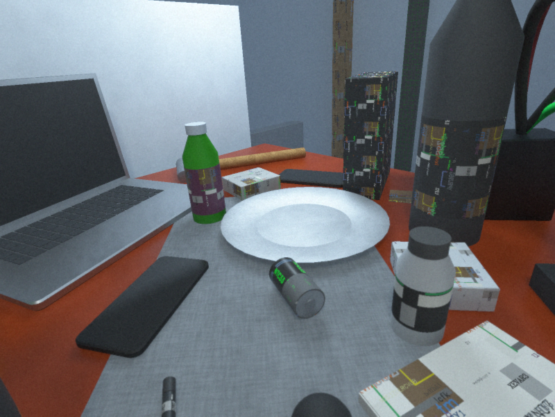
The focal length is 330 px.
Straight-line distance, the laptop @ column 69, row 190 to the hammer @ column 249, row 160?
I get 36.5 cm.
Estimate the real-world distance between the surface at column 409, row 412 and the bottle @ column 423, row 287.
~8.6 cm
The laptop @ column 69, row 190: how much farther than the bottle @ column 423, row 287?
The laptop @ column 69, row 190 is farther by 34.3 cm.
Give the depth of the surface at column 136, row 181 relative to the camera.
It's 68.8 cm away.
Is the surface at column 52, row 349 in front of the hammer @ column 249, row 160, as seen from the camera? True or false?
True.
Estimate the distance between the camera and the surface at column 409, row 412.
I'd say 21.5 cm.
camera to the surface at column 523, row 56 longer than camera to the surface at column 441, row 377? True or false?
True.
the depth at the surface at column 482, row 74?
Looks like 32.9 cm.
